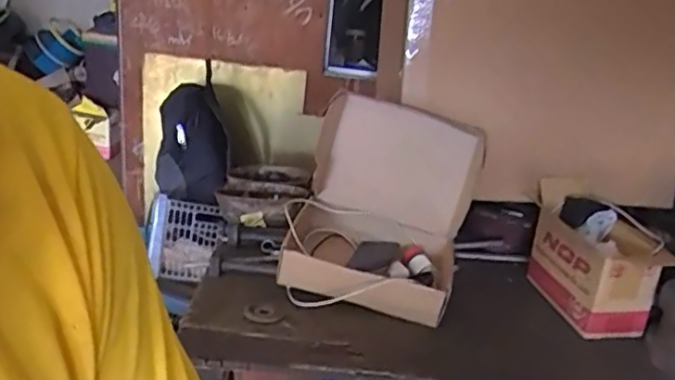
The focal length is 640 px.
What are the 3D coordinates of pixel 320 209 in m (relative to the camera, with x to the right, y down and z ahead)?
(-0.032, 0.035, 1.187)

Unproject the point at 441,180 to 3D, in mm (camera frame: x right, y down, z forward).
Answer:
(185, -17, 1136)

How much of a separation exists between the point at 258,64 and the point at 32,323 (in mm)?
1618

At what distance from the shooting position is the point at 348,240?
119.7cm

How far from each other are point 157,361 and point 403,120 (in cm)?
92.0

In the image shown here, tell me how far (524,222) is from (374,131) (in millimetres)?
352

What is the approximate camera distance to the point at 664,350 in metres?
0.95

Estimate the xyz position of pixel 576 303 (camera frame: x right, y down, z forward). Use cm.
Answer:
(39.3, 18.7, 105.6)

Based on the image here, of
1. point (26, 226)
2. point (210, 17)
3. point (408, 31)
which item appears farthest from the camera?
point (210, 17)

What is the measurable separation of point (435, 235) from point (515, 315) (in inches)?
7.98

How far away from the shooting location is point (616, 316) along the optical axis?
103.0 cm

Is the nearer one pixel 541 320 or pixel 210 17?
pixel 541 320

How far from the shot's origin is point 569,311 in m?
1.07

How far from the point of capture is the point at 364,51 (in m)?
2.14

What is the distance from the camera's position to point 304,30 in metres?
1.74

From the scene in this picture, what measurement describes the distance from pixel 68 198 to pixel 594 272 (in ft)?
3.06

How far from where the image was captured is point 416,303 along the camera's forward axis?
0.97 meters

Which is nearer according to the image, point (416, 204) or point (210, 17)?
point (416, 204)

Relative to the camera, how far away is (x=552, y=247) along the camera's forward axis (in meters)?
1.12

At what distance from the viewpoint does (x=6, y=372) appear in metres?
0.19

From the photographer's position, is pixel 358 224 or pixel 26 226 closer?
pixel 26 226

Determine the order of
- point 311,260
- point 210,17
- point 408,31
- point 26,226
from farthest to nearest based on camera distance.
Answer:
point 210,17 → point 408,31 → point 311,260 → point 26,226

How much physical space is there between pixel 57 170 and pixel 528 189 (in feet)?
3.44
